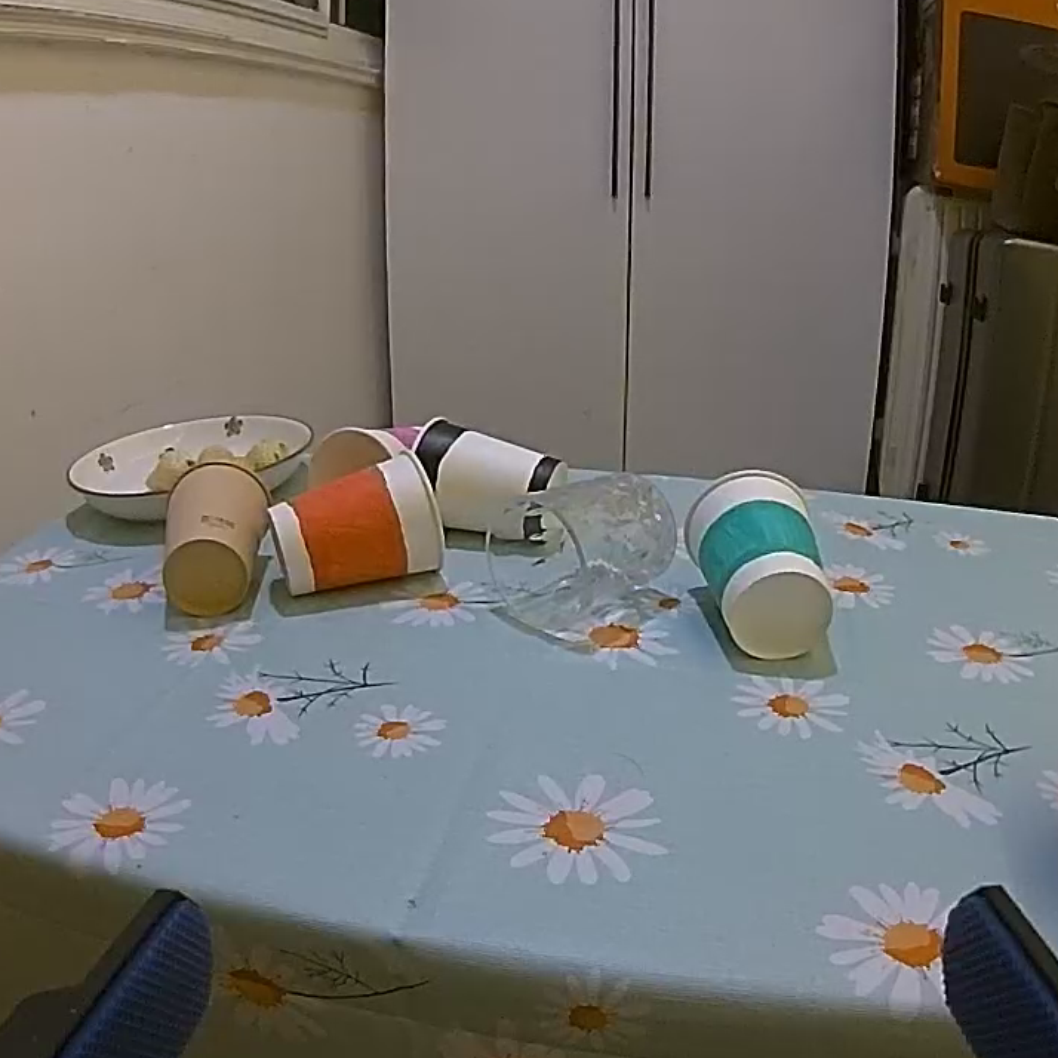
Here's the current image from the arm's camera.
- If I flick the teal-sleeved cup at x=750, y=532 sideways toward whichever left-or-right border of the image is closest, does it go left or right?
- Right.
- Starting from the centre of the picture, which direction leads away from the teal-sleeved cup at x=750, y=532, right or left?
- Left.
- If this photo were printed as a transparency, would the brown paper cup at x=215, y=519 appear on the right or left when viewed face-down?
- Right.
